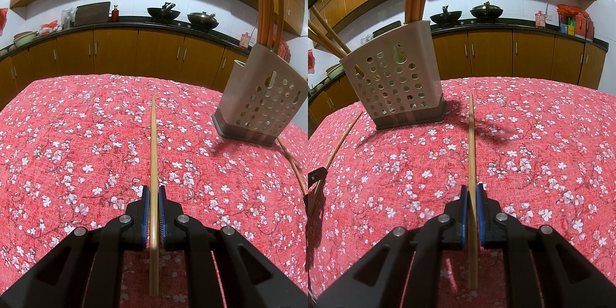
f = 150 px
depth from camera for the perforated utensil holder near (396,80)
0.156 meters
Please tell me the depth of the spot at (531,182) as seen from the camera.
0.124 meters
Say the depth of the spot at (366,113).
0.279 meters
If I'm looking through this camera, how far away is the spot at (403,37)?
0.110 meters
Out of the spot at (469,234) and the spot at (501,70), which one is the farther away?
the spot at (501,70)
